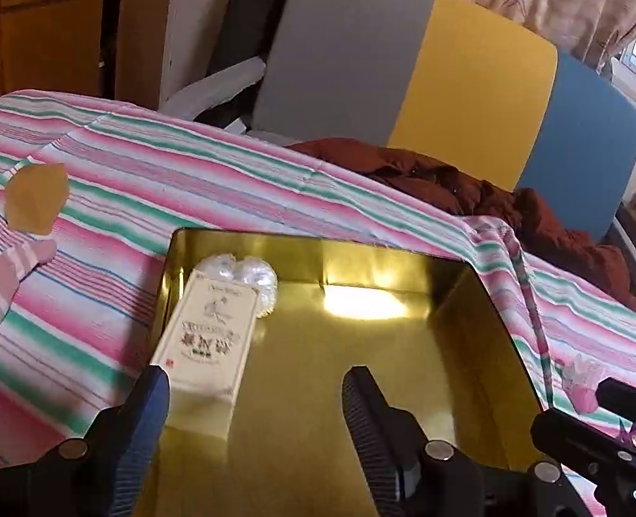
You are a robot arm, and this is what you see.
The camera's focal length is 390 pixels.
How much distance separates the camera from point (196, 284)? roughly 25.3 centimetres
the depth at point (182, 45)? roughly 127.2 centimetres
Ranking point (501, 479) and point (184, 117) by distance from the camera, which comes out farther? point (184, 117)
